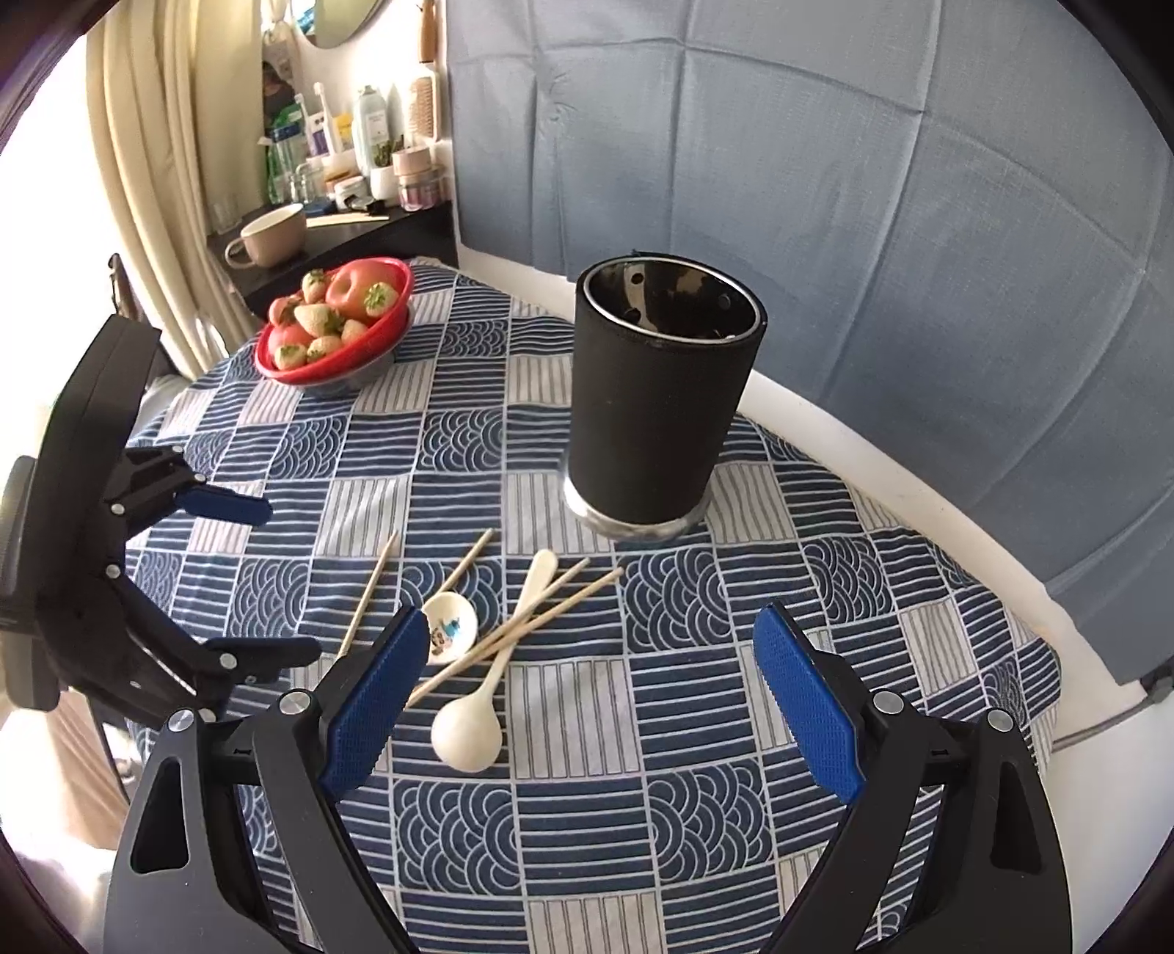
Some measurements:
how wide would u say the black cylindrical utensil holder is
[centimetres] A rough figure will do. Approx. 10 cm
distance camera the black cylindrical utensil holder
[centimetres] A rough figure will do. Approx. 28 cm
